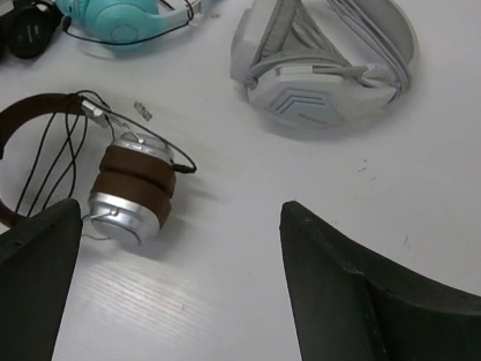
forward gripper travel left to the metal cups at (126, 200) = 0.147 m.
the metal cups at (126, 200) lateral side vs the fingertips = Left.
